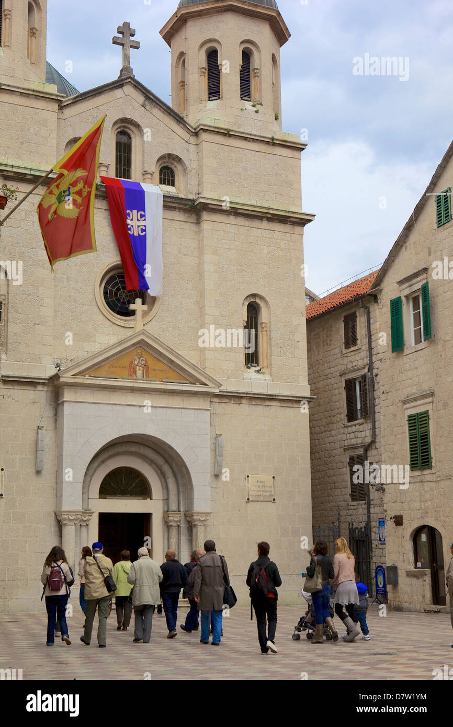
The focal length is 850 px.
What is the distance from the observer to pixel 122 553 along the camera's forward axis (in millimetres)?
17531

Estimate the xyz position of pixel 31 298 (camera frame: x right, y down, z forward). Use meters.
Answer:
(-5.56, -1.84, 24.19)

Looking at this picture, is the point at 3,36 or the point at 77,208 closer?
the point at 77,208

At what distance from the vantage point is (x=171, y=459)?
25484 millimetres

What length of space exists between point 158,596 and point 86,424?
929 cm

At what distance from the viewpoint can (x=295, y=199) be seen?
29109 mm

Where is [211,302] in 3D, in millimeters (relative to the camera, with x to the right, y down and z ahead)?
(-485, -1915, 26656)

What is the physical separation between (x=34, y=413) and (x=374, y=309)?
12.0 metres

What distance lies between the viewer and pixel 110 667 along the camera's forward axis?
11727 millimetres

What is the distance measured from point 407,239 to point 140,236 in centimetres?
802

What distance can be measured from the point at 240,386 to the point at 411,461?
582cm

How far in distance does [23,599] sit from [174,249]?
11501 millimetres

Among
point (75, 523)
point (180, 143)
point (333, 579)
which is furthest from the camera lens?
point (180, 143)

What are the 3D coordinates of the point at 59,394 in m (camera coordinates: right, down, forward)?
(-4.69, 0.86, 23.88)

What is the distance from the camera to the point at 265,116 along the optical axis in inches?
1164

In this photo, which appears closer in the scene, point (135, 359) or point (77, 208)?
point (77, 208)

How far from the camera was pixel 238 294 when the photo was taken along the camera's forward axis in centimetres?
2725

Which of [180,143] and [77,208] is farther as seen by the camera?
[180,143]

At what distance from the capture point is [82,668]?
11.6 meters

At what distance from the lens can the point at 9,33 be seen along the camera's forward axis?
26266 mm

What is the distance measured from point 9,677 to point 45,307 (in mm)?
15070

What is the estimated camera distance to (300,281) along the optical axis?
2845 cm

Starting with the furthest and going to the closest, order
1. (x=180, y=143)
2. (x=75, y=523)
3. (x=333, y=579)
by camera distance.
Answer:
1. (x=180, y=143)
2. (x=75, y=523)
3. (x=333, y=579)
